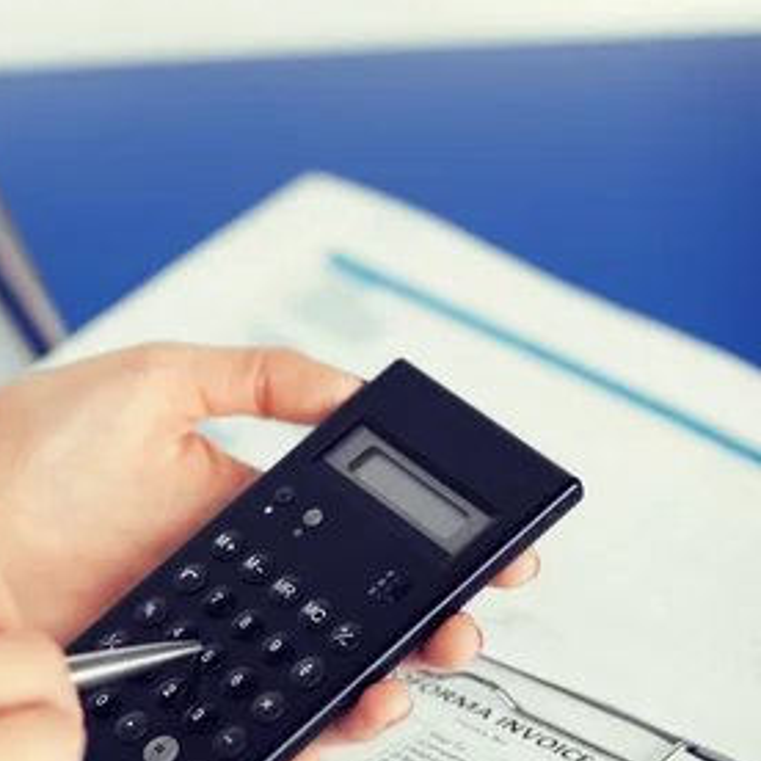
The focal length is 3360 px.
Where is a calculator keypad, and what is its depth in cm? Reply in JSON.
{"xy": [230, 665], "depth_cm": 83.9}
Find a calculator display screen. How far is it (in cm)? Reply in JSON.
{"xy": [406, 489], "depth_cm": 85.7}
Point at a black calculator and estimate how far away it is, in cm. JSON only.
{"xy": [312, 591], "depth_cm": 84.6}
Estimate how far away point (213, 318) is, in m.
0.991
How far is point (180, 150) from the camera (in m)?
1.127
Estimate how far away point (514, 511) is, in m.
0.838
